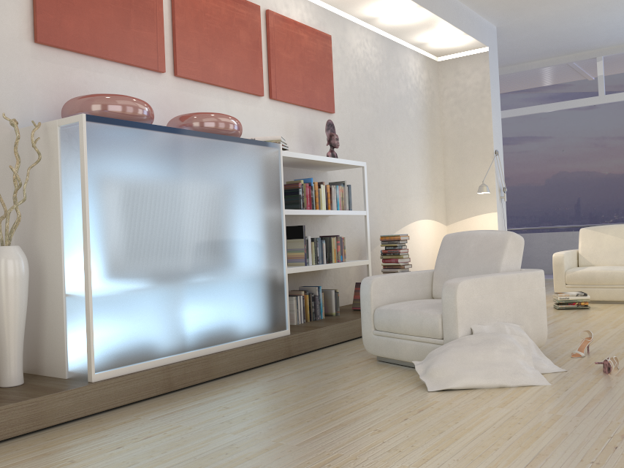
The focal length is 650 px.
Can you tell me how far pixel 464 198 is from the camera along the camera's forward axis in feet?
28.0

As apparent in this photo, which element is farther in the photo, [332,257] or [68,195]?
[332,257]

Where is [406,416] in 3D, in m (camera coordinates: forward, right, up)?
(3.04, 0.44, -0.85)

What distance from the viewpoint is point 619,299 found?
22.8 ft

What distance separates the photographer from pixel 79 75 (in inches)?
164

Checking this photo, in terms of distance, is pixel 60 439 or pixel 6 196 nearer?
pixel 60 439

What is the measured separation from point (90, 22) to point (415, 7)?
3.73 metres

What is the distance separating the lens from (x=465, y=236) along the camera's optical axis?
4.58 metres

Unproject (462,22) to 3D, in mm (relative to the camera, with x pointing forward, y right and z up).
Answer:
(7610, 1783, 2516)

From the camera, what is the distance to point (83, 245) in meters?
3.39

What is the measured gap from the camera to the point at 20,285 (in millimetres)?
3366

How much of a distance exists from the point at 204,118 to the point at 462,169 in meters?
5.02

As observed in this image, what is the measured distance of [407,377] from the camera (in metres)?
3.88

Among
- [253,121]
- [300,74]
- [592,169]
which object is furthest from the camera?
[592,169]

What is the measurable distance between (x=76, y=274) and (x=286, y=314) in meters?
1.68

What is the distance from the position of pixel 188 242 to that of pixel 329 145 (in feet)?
9.32

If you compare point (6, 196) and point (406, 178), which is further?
point (406, 178)

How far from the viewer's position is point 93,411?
3.34m

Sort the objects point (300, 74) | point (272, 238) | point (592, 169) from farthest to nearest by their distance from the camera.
point (592, 169), point (300, 74), point (272, 238)

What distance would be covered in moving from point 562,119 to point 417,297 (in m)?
11.9

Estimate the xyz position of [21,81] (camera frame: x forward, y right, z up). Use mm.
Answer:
(3840, -1714, 902)

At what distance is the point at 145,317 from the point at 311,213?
6.76 ft

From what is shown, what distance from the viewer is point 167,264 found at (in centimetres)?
381
